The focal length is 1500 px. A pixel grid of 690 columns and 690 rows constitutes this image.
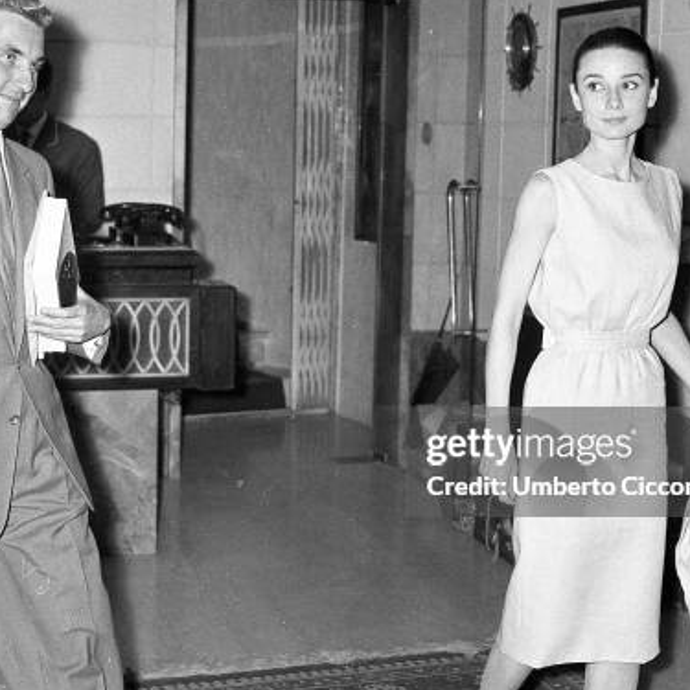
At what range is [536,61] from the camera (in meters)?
5.91

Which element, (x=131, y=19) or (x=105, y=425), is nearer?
(x=105, y=425)

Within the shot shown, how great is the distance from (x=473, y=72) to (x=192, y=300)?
180 cm

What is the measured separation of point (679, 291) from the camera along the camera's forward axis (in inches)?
189

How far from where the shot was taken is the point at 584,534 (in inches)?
114

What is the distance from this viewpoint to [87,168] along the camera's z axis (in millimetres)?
6009

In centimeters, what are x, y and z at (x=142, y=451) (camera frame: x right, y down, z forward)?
(-69, 36, 511)

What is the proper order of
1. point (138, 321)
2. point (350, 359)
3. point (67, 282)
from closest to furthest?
point (67, 282)
point (138, 321)
point (350, 359)

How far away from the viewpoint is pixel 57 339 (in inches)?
108

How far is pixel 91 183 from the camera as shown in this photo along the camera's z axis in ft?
19.8

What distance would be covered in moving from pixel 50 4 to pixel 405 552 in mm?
2736

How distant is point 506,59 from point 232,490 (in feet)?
6.88

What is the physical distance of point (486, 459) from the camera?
9.36ft

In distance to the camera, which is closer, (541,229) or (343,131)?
(541,229)

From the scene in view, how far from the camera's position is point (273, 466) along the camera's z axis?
22.0 feet

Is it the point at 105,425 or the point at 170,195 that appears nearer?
the point at 105,425

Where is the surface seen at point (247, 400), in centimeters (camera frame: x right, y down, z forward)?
(-52, 29, 804)

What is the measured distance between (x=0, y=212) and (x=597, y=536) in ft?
4.18

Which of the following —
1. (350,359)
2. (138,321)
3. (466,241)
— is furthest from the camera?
(350,359)

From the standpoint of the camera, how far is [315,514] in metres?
5.77

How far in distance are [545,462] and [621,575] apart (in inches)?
10.2

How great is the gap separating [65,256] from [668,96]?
2778 mm

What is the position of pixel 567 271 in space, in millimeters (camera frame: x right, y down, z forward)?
(421, -139, 2847)
